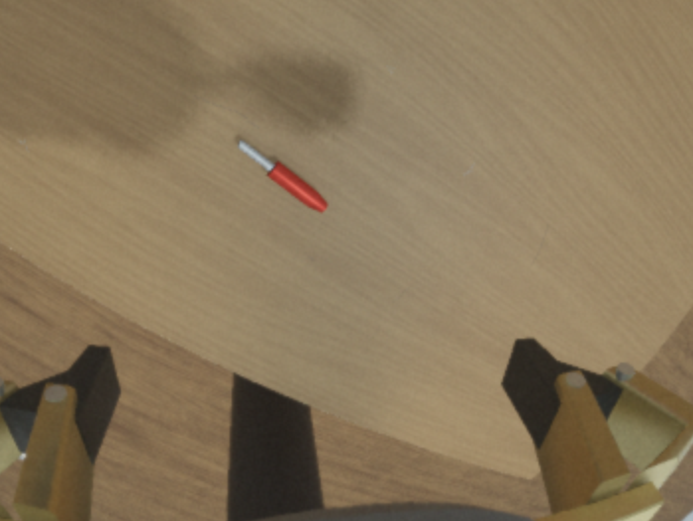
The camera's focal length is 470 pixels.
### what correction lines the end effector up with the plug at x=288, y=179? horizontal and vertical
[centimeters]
0.5 centimetres left; 1.3 centimetres up

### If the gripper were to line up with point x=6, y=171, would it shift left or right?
Left

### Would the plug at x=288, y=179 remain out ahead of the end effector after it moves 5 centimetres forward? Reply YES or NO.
YES

